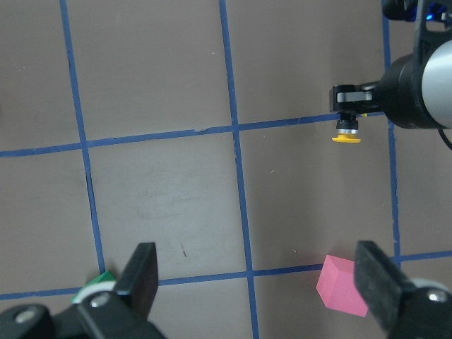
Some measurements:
TCP correction for the pink cube at (340, 294)	137 mm right and 203 mm down
forward distance from the fingertips along the gripper's pointing direction to the pink cube at (340, 294)	280 mm
